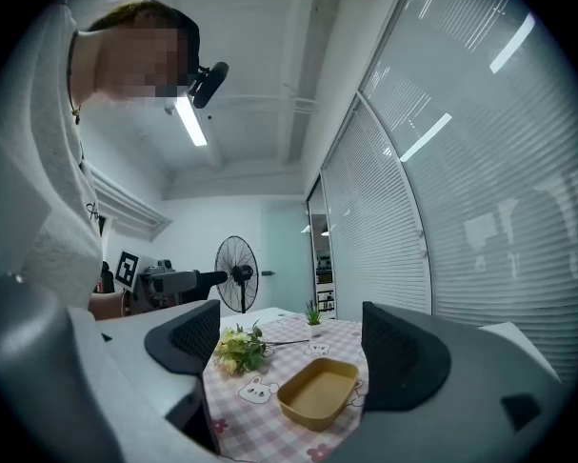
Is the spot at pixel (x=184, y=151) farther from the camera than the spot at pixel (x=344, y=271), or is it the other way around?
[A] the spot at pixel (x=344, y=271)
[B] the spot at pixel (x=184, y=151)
[B] the spot at pixel (x=184, y=151)

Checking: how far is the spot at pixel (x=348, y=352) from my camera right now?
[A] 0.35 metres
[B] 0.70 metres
[A] 0.35 metres

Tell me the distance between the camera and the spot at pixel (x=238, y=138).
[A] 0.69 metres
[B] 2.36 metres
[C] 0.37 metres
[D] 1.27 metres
[B] 2.36 metres

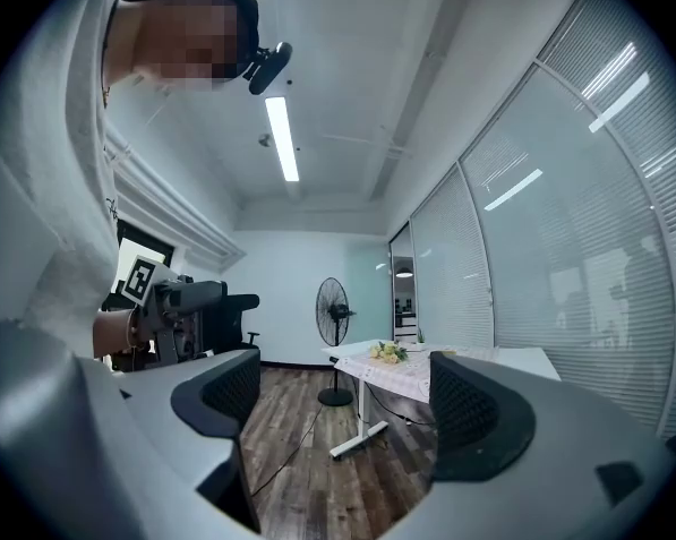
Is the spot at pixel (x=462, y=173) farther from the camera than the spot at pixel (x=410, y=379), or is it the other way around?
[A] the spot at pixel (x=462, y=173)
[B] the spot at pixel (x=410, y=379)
[A] the spot at pixel (x=462, y=173)

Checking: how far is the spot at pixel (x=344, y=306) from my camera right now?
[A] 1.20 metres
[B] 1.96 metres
[B] 1.96 metres

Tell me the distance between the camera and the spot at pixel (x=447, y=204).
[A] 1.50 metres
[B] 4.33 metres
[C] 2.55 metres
[A] 1.50 metres

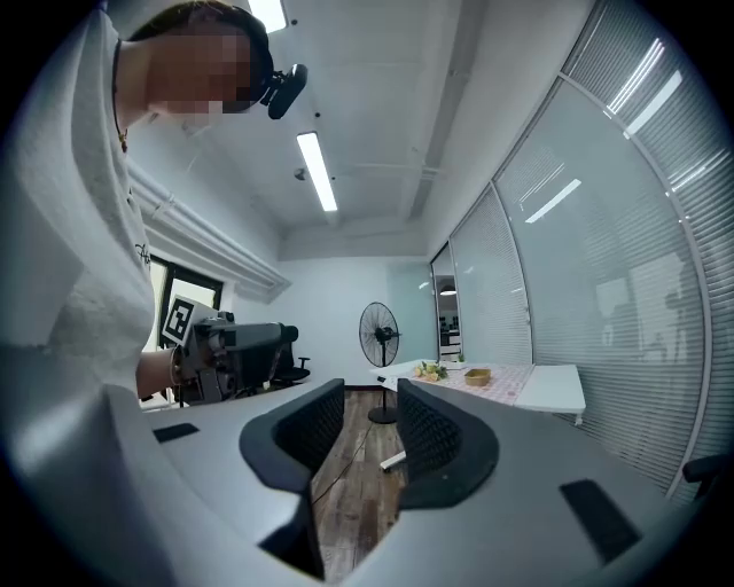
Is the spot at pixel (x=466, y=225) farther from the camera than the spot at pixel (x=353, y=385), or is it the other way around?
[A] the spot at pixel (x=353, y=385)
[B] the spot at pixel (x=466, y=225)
[A] the spot at pixel (x=353, y=385)

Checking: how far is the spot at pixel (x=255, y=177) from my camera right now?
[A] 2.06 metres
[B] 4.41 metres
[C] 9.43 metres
[A] 2.06 metres

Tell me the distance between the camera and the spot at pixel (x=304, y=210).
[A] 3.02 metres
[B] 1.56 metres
[A] 3.02 metres

